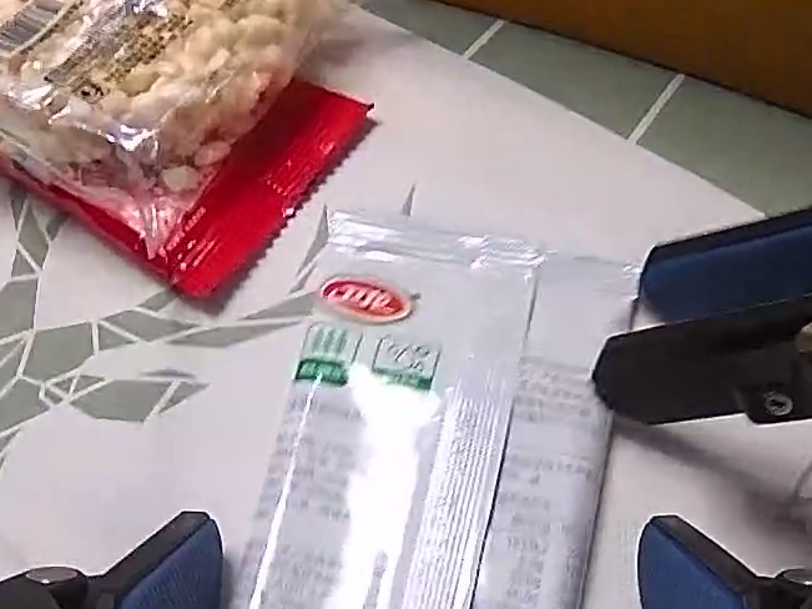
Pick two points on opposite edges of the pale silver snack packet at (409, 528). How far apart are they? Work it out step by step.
Actual span ≈ 5.9 cm
Endpoints: (259, 498), (587, 564)
Apparent span = √((587 - 259)² + (564 - 498)²) = 335 px
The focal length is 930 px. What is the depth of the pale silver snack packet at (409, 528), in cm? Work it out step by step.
Distance = focal length · actual span / apparent span = 930 · 5.9 / 335 = 16.4 cm
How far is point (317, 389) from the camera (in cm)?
17.3
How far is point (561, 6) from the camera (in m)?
0.222
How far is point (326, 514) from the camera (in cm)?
15.9
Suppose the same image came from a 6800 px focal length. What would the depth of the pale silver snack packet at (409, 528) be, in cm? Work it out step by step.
Distance = focal length · actual span / apparent span = 6800 · 5.9 / 335 = 119.8 cm
